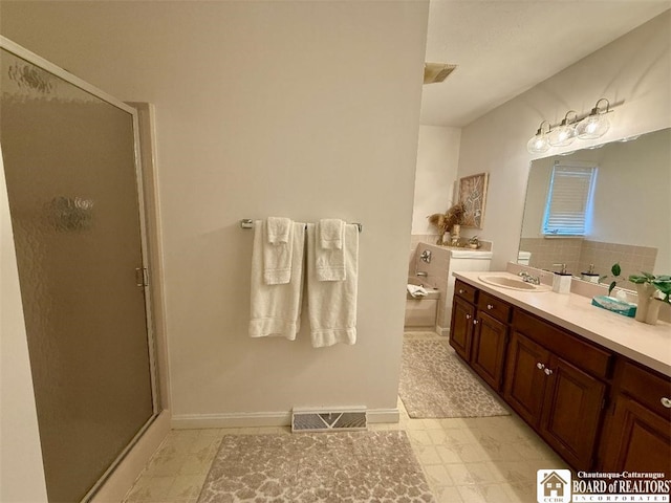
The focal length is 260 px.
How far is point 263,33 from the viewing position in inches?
52.0

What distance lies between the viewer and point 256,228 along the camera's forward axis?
1373 mm

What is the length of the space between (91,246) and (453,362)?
8.94 feet

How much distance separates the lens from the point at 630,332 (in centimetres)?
122

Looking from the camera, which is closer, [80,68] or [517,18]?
[80,68]

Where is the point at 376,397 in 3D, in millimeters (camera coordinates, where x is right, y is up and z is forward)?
(267, -943, 1649)

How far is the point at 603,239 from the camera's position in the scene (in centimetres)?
175

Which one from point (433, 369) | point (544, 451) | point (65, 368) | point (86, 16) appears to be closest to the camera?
point (65, 368)

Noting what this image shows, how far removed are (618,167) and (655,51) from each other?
2.06 ft

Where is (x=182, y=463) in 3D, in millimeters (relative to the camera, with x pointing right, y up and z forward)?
(-823, -1146, 1380)

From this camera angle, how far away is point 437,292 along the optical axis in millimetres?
2949

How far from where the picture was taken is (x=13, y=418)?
1.92 ft

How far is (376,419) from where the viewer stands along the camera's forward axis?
65.3 inches

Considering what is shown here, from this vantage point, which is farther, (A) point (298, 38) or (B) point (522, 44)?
(B) point (522, 44)

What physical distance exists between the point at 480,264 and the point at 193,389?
9.27 feet

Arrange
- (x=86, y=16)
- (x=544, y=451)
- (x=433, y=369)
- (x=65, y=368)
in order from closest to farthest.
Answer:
(x=65, y=368) → (x=86, y=16) → (x=544, y=451) → (x=433, y=369)

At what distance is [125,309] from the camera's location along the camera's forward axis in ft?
4.28

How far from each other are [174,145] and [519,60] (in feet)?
8.15

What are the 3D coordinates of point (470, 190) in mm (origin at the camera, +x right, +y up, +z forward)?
(1687, 768, 3201)

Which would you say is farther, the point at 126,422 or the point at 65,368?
the point at 126,422

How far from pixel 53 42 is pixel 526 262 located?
3539 millimetres

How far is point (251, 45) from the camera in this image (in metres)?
1.32

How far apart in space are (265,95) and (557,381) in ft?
7.23
